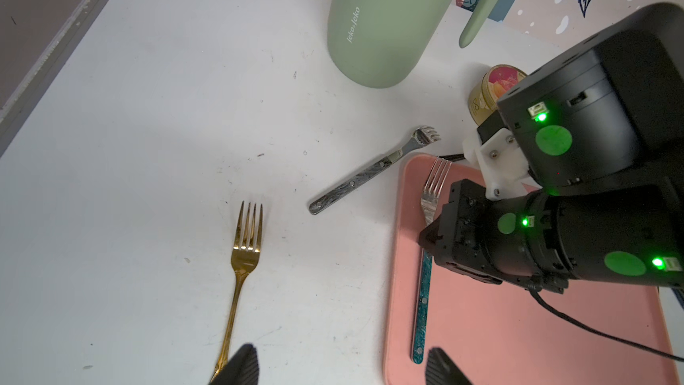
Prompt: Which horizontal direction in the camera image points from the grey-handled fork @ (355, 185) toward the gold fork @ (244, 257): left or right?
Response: left

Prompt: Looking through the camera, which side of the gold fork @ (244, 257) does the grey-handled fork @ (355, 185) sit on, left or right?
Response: right

